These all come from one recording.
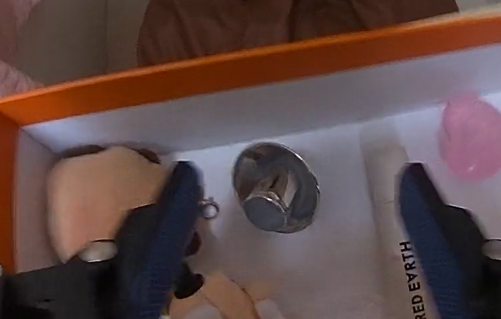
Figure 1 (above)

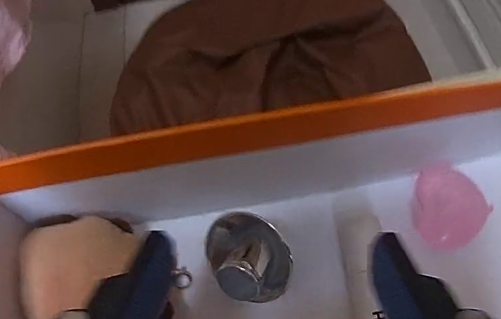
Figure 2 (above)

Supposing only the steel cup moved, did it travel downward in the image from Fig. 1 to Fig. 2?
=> yes
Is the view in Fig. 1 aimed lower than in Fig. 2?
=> yes
